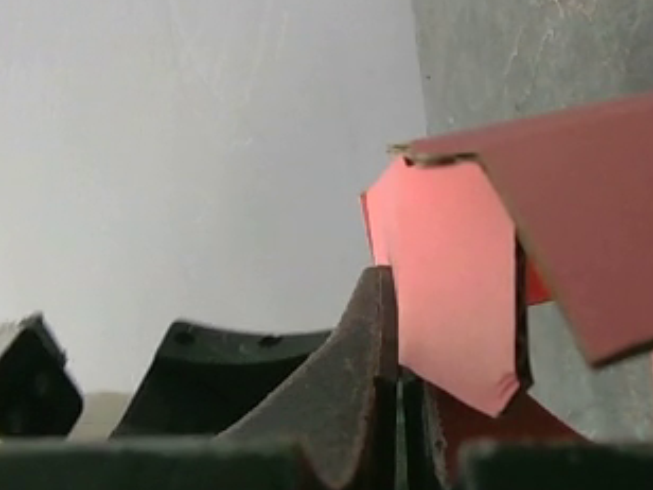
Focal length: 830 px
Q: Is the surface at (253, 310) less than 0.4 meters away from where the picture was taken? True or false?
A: false
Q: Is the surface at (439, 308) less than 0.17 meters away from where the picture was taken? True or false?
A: true
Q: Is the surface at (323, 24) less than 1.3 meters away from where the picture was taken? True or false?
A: true
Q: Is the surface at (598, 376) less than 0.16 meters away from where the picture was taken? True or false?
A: false
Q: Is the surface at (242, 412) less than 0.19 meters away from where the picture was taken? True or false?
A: false
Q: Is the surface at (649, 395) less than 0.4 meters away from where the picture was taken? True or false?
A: true
